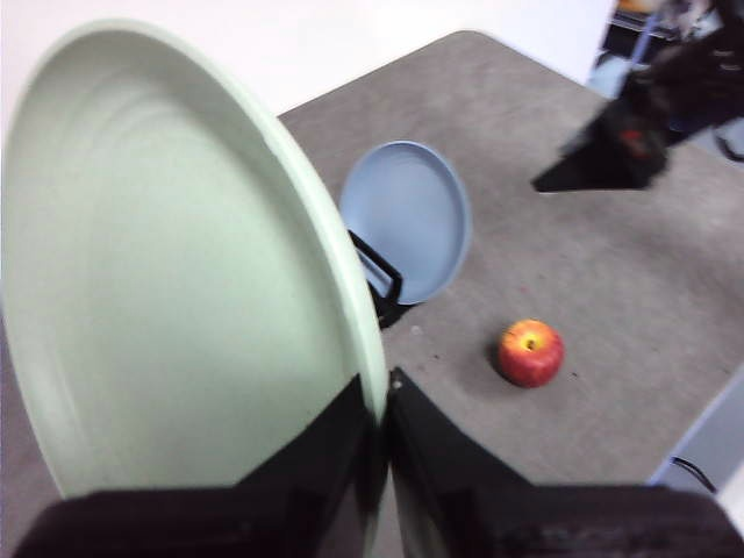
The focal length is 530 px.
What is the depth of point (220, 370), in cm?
17.6
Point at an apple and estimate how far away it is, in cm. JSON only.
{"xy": [530, 348], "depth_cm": 59.0}
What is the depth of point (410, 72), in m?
1.02
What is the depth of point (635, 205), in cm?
80.8
